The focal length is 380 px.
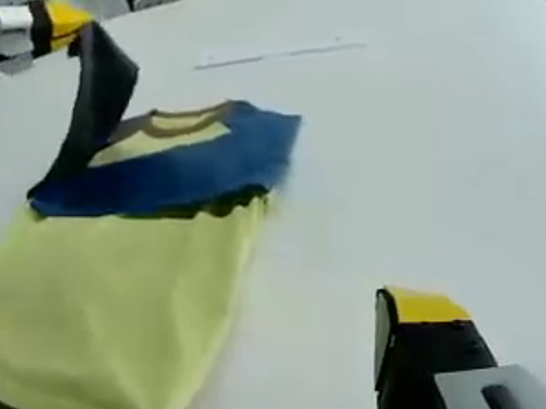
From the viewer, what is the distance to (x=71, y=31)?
287mm

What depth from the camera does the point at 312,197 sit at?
364 millimetres

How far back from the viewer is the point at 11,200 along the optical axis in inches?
17.81

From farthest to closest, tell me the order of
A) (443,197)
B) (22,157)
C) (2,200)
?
1. (22,157)
2. (2,200)
3. (443,197)

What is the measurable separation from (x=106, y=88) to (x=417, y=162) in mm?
320

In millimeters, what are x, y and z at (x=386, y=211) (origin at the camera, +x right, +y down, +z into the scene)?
(101, 9, 331)

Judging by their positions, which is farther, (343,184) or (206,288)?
(343,184)

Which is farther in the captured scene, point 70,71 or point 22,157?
point 70,71

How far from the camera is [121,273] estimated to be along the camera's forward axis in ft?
1.06

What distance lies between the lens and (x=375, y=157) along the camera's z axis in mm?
384

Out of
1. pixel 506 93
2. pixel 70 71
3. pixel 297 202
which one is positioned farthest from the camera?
pixel 70 71

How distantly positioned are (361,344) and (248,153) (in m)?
0.24

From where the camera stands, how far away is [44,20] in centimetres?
25.3

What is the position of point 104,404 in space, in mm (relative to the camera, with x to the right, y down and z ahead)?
(-103, 143, 221)

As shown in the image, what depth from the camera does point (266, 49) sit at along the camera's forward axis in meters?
0.63

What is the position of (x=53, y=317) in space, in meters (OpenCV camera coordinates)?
(-0.185, 0.110, 0.294)

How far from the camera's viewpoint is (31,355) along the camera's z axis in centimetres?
26.4

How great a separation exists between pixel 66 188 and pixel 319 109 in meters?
0.33

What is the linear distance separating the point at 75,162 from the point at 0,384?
29.6 centimetres

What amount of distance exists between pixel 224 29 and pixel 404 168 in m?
0.58

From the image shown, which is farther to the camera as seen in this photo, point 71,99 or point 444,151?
point 71,99

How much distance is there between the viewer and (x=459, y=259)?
27.7 cm

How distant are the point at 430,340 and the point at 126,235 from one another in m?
0.33
